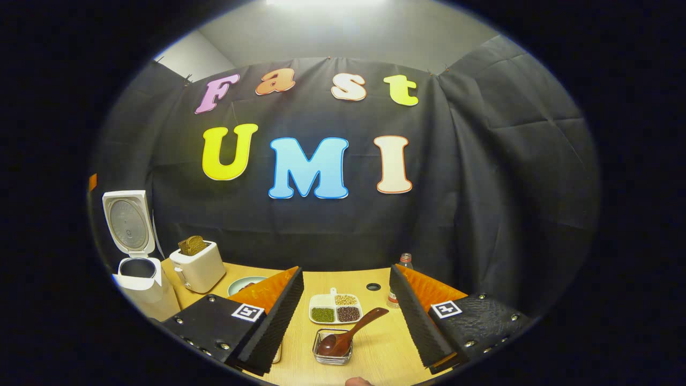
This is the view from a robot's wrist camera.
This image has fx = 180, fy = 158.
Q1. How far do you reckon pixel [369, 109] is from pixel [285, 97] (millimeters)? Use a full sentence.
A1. The real-world distance between pixel [369, 109] and pixel [285, 97] is approximately 439 mm.

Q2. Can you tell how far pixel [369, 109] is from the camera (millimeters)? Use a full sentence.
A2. The distance between the lens and pixel [369, 109] is 762 mm.

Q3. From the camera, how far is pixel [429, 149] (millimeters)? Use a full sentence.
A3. By my estimate, pixel [429, 149] is 771 mm from the camera.

